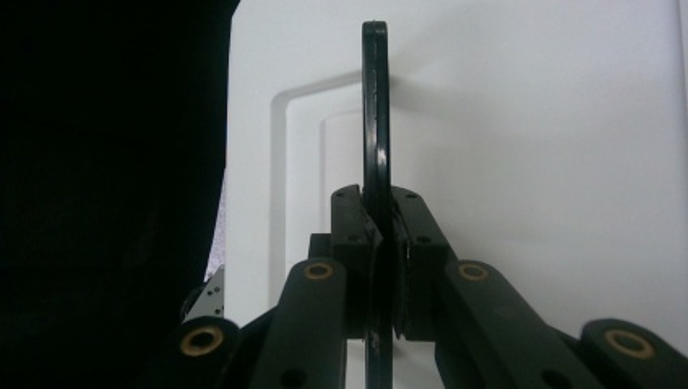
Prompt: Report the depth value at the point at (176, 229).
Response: 45 inches

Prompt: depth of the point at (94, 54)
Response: 35 inches

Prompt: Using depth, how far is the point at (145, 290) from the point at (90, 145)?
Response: 18 inches

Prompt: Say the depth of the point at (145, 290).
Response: 43 inches

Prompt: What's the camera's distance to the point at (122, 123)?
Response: 38 inches

